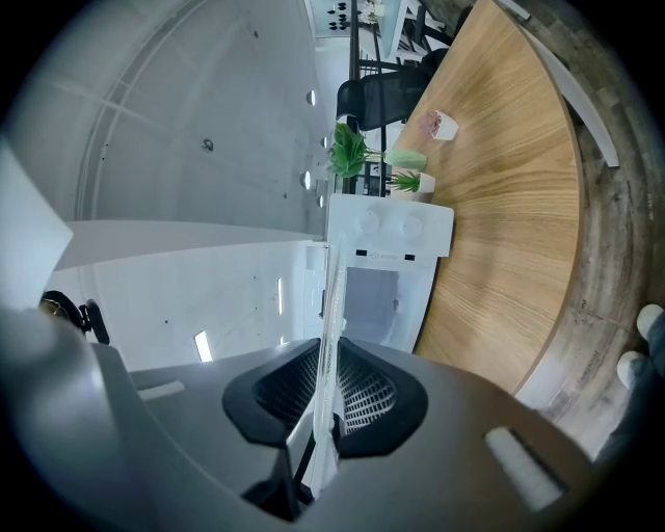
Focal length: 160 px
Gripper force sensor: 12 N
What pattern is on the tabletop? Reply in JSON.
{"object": "tabletop", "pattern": "wood grain"}
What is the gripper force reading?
The gripper force reading is 12 N.
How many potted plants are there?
There are three potted plants.
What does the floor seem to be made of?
Wood or wood-look planks
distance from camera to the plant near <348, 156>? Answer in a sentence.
The distance from the camera to the plant near <348, 156> is 33.2 cm.
